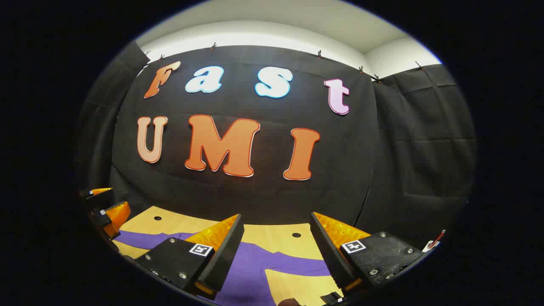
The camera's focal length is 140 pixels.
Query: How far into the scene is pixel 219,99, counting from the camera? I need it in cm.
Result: 56 cm.
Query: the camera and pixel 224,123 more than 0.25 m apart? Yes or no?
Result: Yes.
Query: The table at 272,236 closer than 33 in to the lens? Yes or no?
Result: Yes.
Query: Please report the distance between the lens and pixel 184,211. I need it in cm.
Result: 65 cm.
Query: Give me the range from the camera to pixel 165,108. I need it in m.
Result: 0.51 m.
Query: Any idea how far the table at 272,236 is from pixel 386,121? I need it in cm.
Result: 107 cm.
